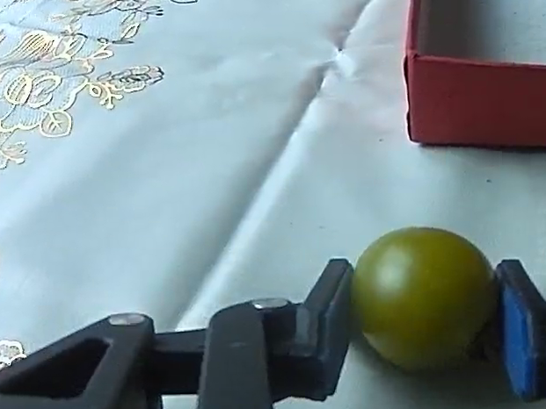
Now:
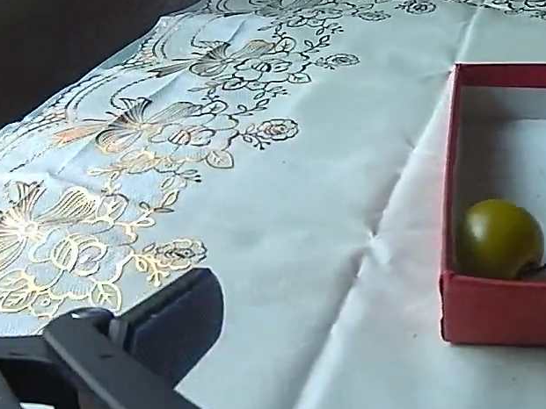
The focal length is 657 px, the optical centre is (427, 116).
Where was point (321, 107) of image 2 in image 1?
out of view
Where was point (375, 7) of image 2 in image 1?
out of view
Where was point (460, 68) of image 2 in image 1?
out of view
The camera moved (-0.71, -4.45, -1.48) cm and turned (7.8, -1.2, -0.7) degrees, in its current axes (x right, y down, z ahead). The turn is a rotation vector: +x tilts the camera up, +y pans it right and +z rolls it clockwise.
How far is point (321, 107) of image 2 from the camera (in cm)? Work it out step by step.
Same point in image 1: out of view, so can't triangulate
Estimated depth ≈ 41.0 cm
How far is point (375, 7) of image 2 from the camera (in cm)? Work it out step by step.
Same point in image 1: out of view, so can't triangulate
Estimated depth ≈ 58.6 cm
